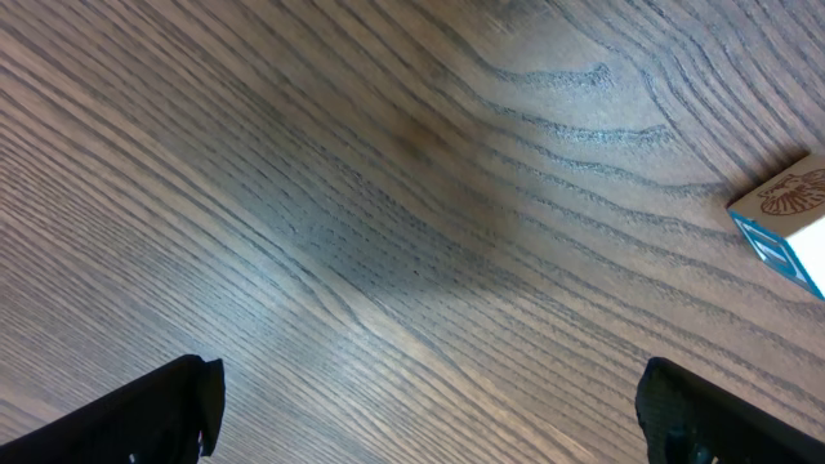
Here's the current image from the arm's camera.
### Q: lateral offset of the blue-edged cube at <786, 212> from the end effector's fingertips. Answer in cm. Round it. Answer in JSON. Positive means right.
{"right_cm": 12}

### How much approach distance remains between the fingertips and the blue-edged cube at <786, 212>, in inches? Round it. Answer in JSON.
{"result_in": 2}

